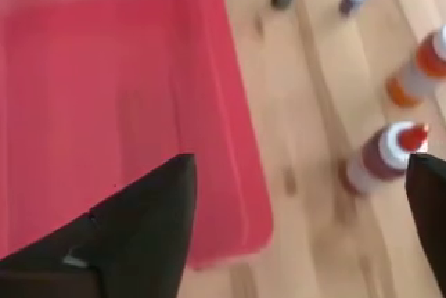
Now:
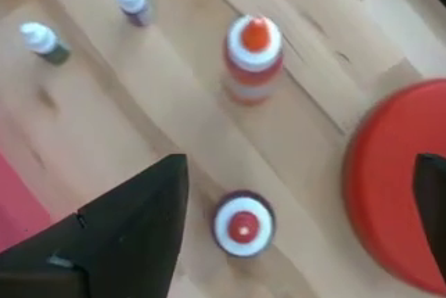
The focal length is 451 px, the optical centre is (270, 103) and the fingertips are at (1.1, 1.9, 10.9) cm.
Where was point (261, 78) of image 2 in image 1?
[443, 70]
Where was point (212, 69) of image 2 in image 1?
[380, 72]
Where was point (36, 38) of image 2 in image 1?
out of view
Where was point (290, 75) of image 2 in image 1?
[437, 104]
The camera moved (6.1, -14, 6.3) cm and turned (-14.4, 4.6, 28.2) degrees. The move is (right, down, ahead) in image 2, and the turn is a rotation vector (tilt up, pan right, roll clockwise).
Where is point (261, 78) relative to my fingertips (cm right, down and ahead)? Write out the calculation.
In image 1: (443, 70)
Lens distortion: small
With the camera's turn undone = (443, 70) rotated by (14.4, -4.6, -28.2) degrees = (349, -117)
Parallax in y = -117 - 78 = -195 px
Pixels from centre = -117 - 103 = -220 px
Depth = (focal length * move down - pixels from centre * move ahead) / parallax = (451 * (-14) - (-220) * 6.3) / (-195) = (-6314 - (-1386)) / (-195) = -4928 / (-195) = 25.3 cm
Right of the camera = (x - centre x) * depth / focal length = (261 - 270) * 25.3 / 451 = -0.5 cm
Down from the camera = (y - centre y) * depth / focal length = (78 - 103) * 25.3 / 451 = -1.4 cm
Offset = (right, down, depth) - fingertips = (-0.5, -1.4, 25.3) - (1.1, 1.9, 10.9) = (-1.6, -3.3, 14.4) cm
Would the fingertips close on that exact spot? no
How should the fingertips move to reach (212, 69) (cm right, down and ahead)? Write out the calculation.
In image 1: (380, 72)
Lens distortion: small
With the camera's turn undone = (380, 72) rotated by (14.4, -4.6, -28.2) degrees = (292, -84)
Parallax in y = -84 - 69 = -153 px
Pixels from centre = -84 - 103 = -187 px
Depth = (focal length * move down - pixels from centre * move ahead) / parallax = (451 * (-14) - (-187) * 6.3) / (-153) = (-6314 - (-1178.1)) / (-153) = -5135.9 / (-153) = 33.6 cm
Right of the camera = (x - centre x) * depth / focal length = (212 - 270) * 33.6 / 451 = -4.3 cm
Down from the camera = (y - centre y) * depth / focal length = (69 - 103) * 33.6 / 451 = -2.5 cm
Offset = (right, down, depth) - fingertips = (-4.3, -2.5, 33.6) - (1.1, 1.9, 10.9) = (-5.4, -4.4, 22.7) cm
Would the fingertips close on that exact spot? no
